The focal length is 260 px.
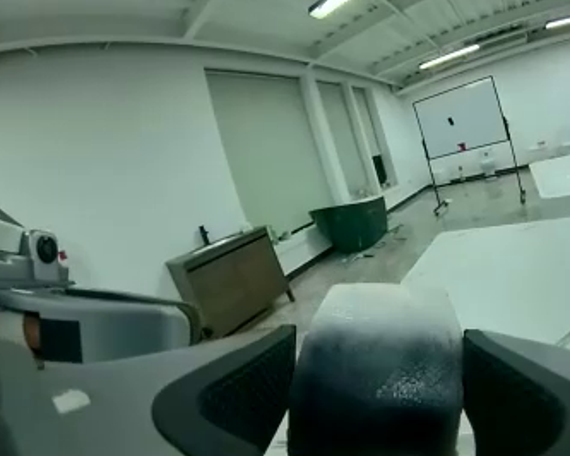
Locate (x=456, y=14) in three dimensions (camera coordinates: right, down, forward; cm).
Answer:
(228.8, -328.5, 253.2)

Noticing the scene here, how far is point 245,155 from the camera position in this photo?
122.85 inches

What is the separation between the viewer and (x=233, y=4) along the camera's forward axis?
2.15 metres

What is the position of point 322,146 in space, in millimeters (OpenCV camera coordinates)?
(519, -1217, 3764)

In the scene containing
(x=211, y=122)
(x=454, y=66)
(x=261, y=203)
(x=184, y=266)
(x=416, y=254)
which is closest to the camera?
(x=184, y=266)

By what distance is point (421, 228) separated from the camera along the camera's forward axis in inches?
116.15

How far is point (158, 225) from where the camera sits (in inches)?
92.13

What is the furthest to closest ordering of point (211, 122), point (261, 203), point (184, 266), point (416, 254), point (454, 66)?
1. point (454, 66)
2. point (261, 203)
3. point (211, 122)
4. point (416, 254)
5. point (184, 266)

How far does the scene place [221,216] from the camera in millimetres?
2683

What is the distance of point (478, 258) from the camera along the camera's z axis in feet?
1.39

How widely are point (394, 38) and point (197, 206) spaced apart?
3.77 meters

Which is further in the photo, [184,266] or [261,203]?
[261,203]

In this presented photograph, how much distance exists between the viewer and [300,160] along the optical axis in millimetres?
3641

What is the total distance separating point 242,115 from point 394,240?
2.42 metres

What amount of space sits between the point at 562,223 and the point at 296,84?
402.4cm

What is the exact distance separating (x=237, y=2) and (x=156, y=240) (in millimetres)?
2318

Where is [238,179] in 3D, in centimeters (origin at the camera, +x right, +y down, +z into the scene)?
(-53.5, -54.4, 304.3)

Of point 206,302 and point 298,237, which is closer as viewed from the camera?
point 206,302

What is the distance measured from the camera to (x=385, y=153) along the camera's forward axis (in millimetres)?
4529

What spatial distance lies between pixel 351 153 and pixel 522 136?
343.0cm

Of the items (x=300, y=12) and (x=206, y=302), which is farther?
(x=300, y=12)

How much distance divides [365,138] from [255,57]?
2296 mm

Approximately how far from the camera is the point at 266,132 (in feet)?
10.87
